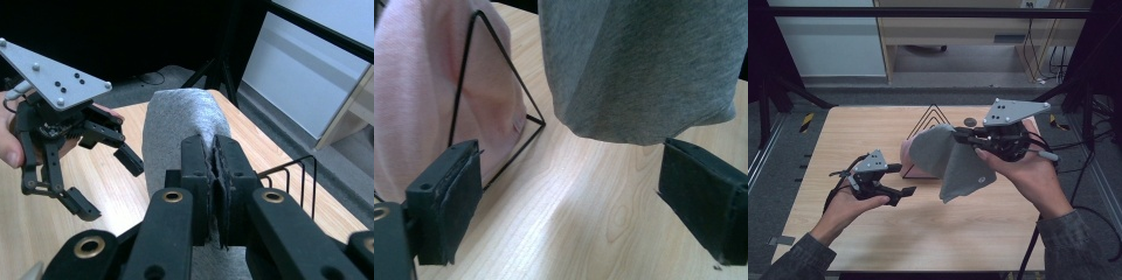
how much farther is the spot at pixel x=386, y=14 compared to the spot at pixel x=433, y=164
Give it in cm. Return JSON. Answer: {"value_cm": 3.8}
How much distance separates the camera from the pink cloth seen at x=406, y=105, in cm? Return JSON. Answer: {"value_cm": 12.4}
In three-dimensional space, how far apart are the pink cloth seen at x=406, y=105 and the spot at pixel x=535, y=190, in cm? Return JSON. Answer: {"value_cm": 17.6}
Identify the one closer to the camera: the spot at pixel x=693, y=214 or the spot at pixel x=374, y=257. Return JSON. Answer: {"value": "spot at pixel x=374, y=257"}
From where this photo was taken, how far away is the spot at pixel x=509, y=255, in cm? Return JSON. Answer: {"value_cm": 22.8}
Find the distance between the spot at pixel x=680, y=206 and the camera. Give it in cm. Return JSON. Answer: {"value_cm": 9.2}
